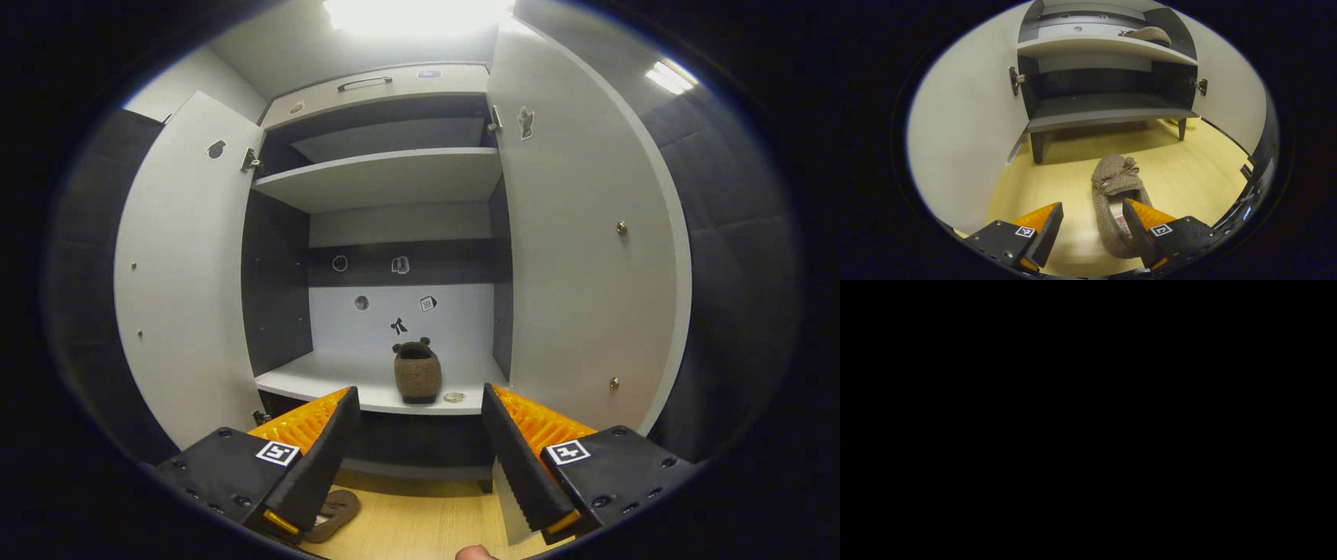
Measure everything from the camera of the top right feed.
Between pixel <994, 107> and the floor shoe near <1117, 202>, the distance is 0.27 metres.
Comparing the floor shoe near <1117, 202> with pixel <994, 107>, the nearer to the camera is pixel <994, 107>.
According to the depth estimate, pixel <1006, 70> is 0.14 metres from the camera.
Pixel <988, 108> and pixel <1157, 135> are 0.49 metres apart.
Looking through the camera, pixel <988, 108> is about 0.11 metres away.
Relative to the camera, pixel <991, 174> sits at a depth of 0.11 metres.
